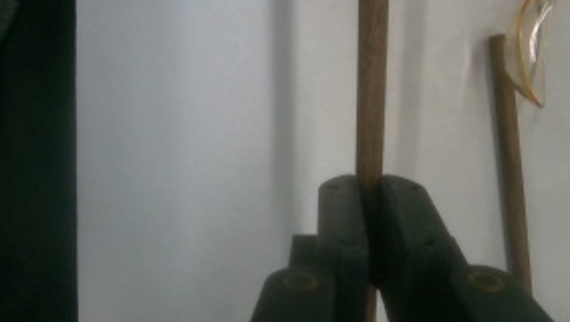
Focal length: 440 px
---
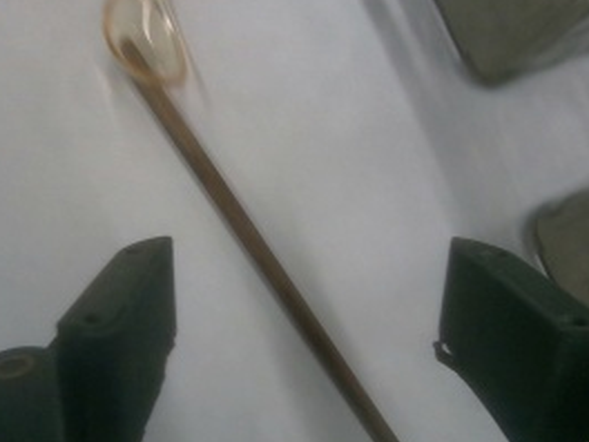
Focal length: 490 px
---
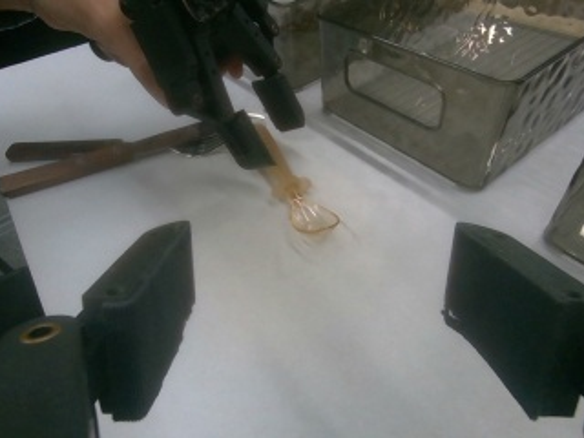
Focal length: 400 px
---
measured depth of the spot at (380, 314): 0.203 m.
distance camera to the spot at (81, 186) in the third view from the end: 0.145 m.
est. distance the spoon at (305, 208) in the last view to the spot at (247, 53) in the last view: 0.108 m.
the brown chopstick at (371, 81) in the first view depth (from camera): 0.083 m.
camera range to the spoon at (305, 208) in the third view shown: 0.258 m.
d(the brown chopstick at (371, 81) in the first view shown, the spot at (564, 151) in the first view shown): 0.115 m.
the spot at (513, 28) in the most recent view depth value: 0.409 m.
